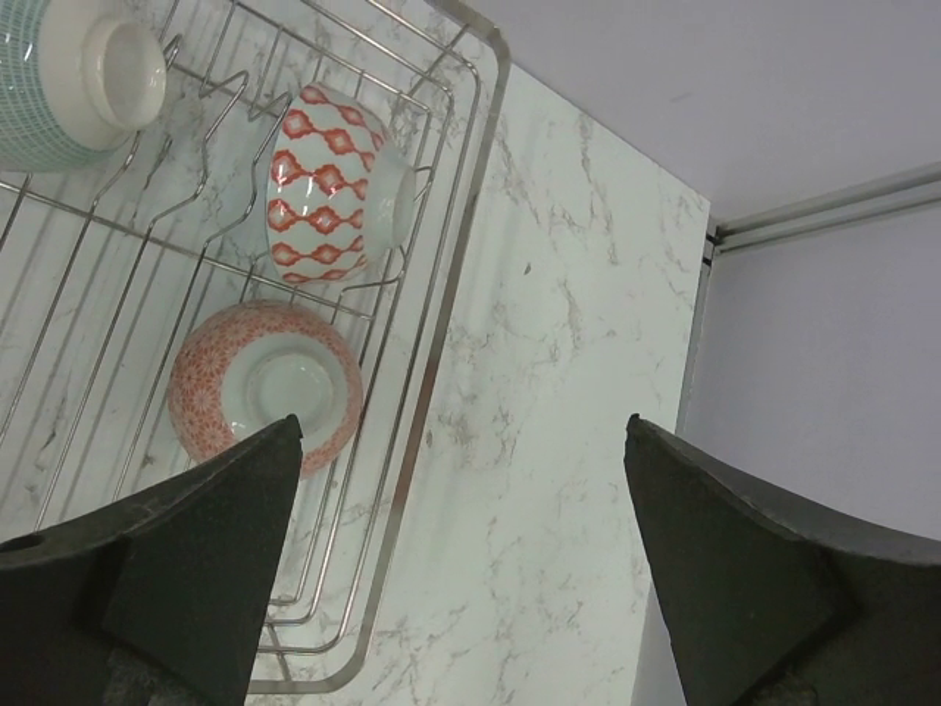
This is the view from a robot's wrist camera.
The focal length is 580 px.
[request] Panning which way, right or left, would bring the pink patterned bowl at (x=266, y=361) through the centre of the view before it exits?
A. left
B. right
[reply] A.
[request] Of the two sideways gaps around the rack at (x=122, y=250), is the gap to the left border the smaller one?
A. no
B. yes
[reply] B.
